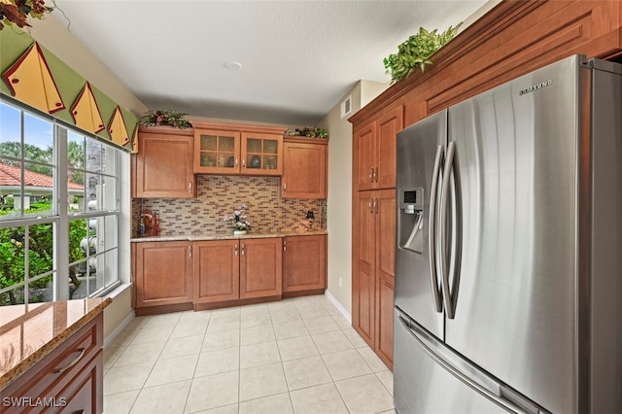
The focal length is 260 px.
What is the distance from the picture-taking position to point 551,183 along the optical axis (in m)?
0.79

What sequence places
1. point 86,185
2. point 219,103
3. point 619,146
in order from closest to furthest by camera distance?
point 619,146 → point 86,185 → point 219,103

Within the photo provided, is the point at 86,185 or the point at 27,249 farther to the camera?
the point at 86,185

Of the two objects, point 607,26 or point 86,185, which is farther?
point 86,185

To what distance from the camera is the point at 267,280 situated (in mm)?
3346

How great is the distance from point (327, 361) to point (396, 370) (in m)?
0.78

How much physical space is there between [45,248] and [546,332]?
286 cm

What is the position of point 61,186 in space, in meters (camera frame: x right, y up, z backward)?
(-1.92, 0.16, -1.98)

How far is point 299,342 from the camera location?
97.0 inches

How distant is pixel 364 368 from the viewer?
2.07m

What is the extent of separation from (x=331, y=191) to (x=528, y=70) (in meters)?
2.58

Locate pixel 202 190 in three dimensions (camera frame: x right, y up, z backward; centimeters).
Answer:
(-152, 22, -359)

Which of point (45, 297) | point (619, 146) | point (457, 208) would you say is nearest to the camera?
point (619, 146)

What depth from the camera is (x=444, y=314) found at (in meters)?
1.17

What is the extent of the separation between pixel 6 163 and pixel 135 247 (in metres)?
1.63

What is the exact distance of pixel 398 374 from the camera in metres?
1.53

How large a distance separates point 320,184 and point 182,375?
8.62 feet

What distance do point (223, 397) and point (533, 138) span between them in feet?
7.32

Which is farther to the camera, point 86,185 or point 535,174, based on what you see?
point 86,185

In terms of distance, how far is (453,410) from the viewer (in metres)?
1.11

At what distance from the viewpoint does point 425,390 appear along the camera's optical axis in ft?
4.19

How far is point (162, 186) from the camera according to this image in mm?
3145

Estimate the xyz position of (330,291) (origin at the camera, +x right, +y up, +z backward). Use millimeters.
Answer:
(273, -1153, -3514)
